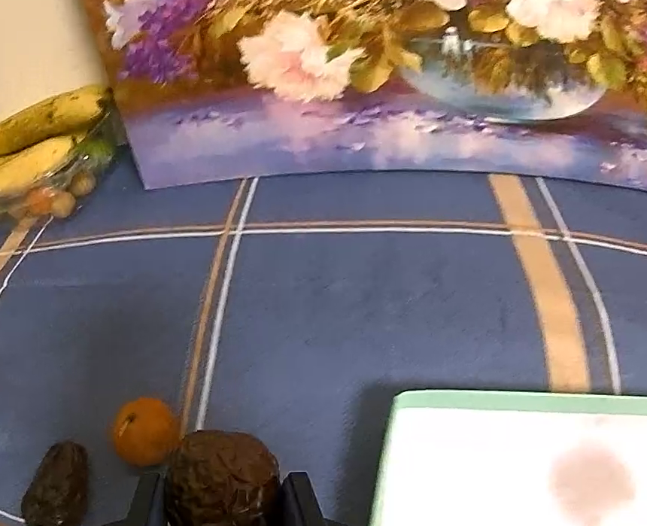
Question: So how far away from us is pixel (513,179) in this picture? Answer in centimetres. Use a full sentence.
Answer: Measured from the camera, pixel (513,179) is 35.4 cm away.

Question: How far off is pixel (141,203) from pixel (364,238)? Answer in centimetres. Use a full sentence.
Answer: A string stretched from pixel (364,238) to pixel (141,203) would measure 19.4 cm.

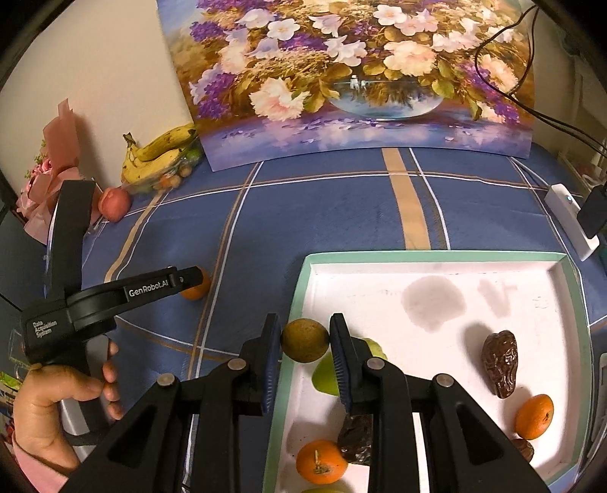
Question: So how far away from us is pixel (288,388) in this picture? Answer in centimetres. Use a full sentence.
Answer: Measured from the camera, pixel (288,388) is 15.0 cm away.

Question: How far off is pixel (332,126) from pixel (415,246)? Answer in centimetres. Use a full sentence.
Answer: A string stretched from pixel (415,246) to pixel (332,126) would measure 21.7 cm.

